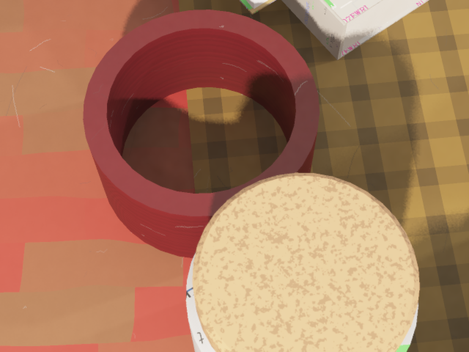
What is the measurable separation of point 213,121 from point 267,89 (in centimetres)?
3.2

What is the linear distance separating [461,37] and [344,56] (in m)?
0.058

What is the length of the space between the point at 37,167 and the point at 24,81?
1.83 inches

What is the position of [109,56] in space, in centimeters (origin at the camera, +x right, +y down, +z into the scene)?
(-5.2, -4.9, 35.3)

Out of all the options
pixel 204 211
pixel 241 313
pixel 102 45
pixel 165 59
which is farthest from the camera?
pixel 102 45

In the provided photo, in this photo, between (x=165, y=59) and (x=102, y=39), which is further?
(x=102, y=39)

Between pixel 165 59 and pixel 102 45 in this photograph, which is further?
pixel 102 45

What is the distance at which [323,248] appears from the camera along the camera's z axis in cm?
25.8

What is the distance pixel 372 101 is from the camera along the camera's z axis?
39.9 centimetres

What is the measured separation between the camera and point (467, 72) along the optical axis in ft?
1.329

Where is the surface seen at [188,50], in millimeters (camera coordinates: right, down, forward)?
(-20, -55, 373)

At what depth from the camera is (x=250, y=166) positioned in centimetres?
38.5

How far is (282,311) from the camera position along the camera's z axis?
9.83 inches

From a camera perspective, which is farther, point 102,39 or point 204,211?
point 102,39

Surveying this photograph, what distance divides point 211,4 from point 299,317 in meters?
0.217

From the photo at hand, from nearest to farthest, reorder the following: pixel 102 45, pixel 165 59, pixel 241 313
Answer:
1. pixel 241 313
2. pixel 165 59
3. pixel 102 45

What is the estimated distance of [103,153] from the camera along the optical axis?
13.17 inches

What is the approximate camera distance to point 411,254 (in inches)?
10.13

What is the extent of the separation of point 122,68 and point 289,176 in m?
0.114

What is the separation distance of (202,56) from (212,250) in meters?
0.143

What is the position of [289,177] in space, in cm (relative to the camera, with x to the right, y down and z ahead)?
(1.7, 0.0, 26.8)

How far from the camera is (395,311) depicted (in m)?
0.249

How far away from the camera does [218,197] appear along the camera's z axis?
1.070 feet
